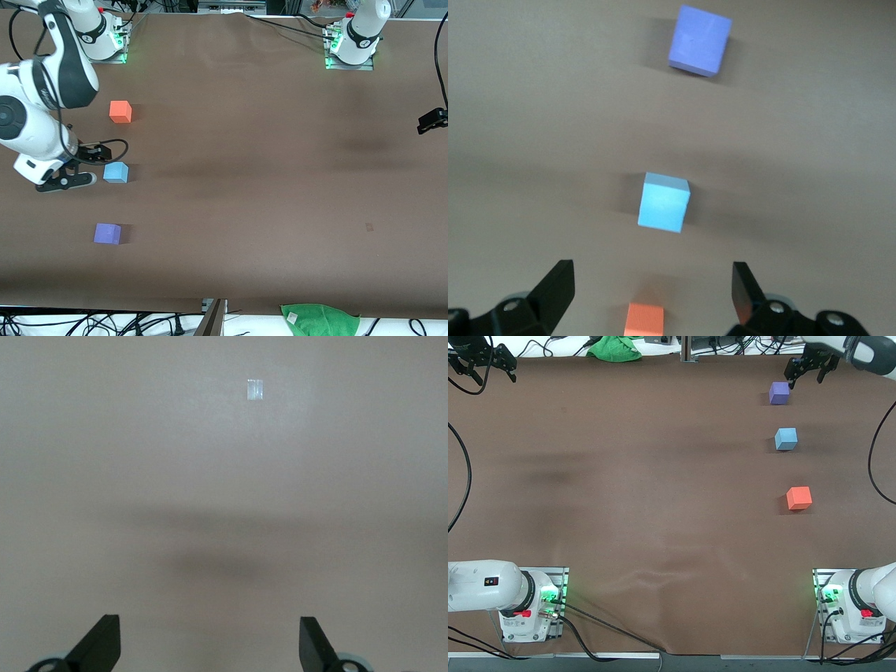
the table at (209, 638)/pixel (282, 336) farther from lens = The table at (209, 638)
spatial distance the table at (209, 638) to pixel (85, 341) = 54 cm
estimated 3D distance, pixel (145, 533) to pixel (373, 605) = 43 cm
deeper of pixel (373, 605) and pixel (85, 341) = Pixel (373, 605)
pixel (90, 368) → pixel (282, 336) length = 30 cm
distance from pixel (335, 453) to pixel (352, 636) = 34 cm
